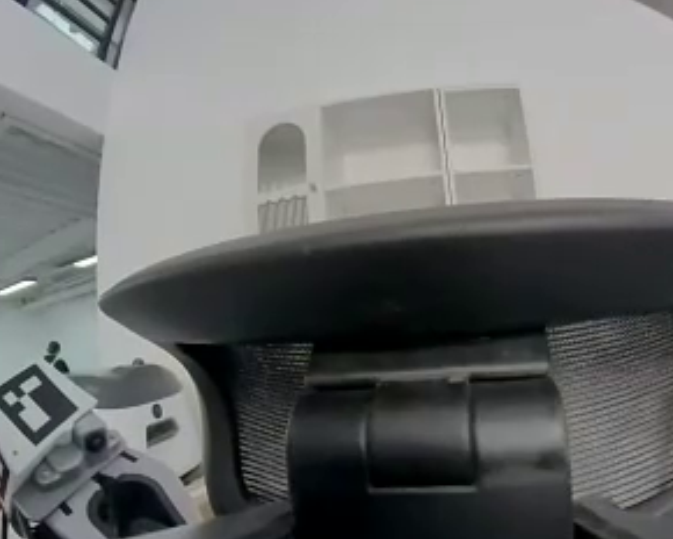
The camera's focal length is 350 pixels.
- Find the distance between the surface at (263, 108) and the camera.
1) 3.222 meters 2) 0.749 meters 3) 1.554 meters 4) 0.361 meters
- 3)
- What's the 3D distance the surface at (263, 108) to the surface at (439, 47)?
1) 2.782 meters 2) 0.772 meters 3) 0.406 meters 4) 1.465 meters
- 2)
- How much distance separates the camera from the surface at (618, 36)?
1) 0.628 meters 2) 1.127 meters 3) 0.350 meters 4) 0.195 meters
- 2)
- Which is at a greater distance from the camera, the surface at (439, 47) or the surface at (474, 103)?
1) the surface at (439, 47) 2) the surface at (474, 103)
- 1)
